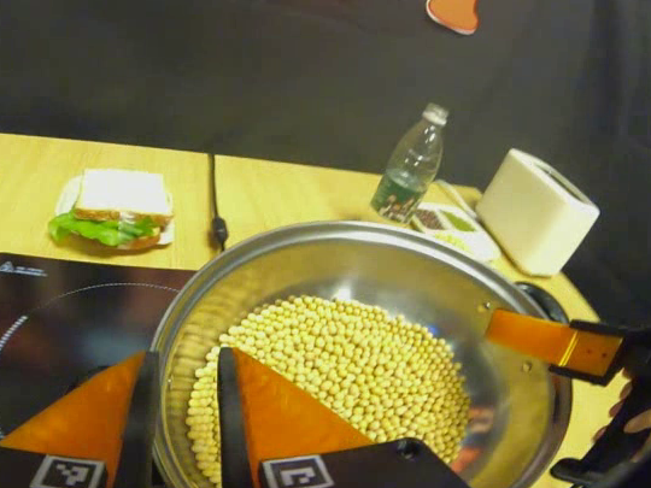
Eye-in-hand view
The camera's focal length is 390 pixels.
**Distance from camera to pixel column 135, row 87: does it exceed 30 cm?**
Yes

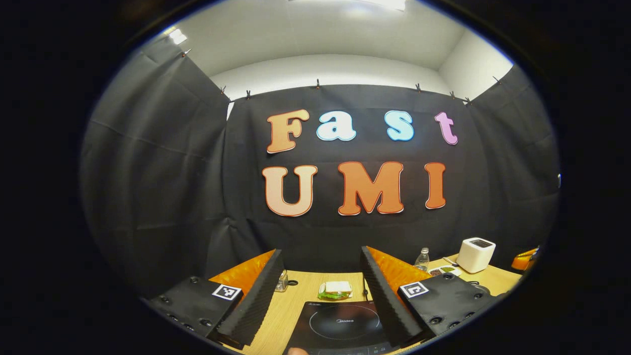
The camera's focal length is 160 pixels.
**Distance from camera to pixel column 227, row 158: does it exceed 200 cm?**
No

